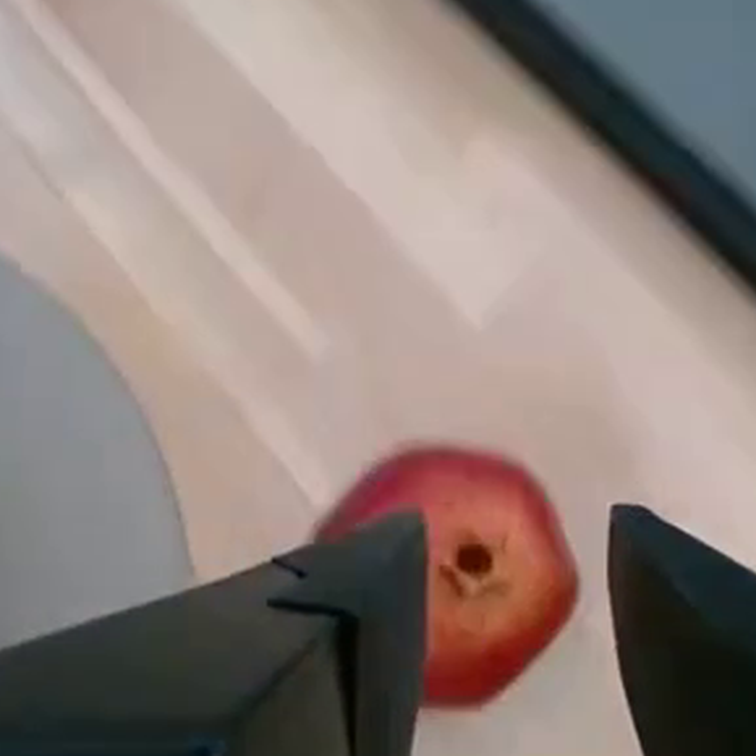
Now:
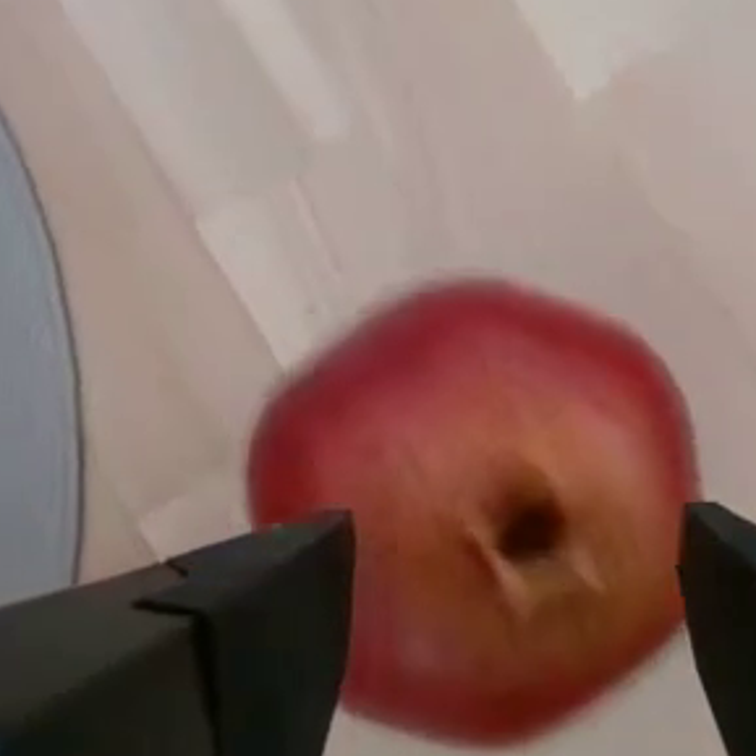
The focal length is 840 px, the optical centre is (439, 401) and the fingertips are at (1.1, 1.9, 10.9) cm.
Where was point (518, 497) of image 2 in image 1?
[464, 546]
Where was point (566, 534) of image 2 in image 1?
[493, 565]
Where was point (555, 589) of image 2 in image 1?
[491, 595]
